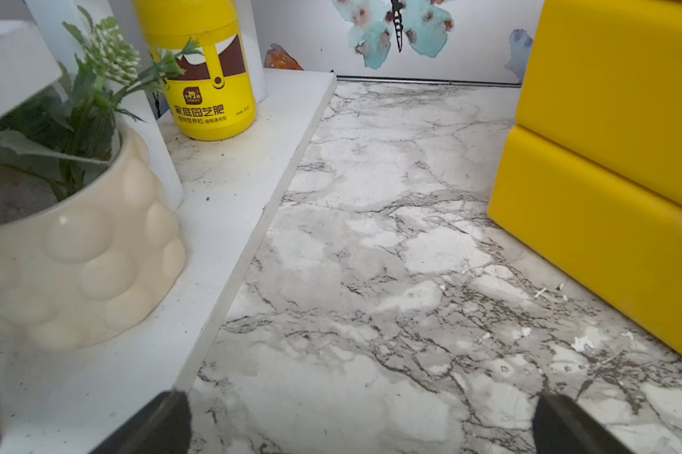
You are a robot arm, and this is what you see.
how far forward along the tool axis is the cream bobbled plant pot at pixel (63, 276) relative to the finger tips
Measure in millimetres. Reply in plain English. The approach-axis offset between the TCP and the cream bobbled plant pot is 72 mm.
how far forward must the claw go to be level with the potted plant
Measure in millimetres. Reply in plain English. To be level with the potted plant, the gripper must still advance 70 mm.
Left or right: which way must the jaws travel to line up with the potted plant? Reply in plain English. Horizontally, the potted plant is offset from the gripper to the left.
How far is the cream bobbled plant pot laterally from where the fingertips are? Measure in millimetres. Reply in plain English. Seen from the wrist camera, the cream bobbled plant pot is offset from the fingertips by 134 mm left.
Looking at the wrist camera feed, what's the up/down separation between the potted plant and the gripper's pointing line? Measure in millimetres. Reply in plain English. The TCP, moving up or down in the tool frame to center on the potted plant, needs to go 12 mm up.
